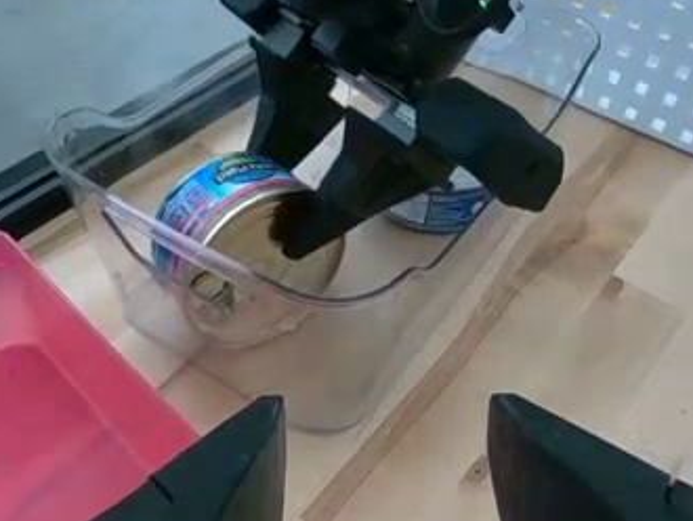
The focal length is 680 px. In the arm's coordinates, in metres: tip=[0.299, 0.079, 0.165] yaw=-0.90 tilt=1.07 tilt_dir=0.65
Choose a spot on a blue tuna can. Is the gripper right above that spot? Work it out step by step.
Blue tuna can: pixel (229, 217)
Going straight down, the gripper lands: below the image
Error right in the image ≈ -0.048 m
Error up in the image ≈ 0.154 m
Image right, in the arm's axes = (cos(yaw), sin(yaw)) = (cos(-0.90), sin(-0.90)) = (0.622, -0.783)
Image up, in the arm's axes = (-sin(yaw), cos(yaw)) = (0.783, 0.622)
Move = error right × image right + error up × image up = -0.048 × (0.622, -0.783) + 0.154 × (0.783, 0.622) = (0.091, 0.133) m
Goal = tip + move = (0.299, 0.079) + (0.091, 0.133) = (0.390, 0.212) m
Distance to move = √(0.091² + 0.133²) = 0.161 m
Lined up (within 0.02 m)? 0.161 ≥ 0.02, so no
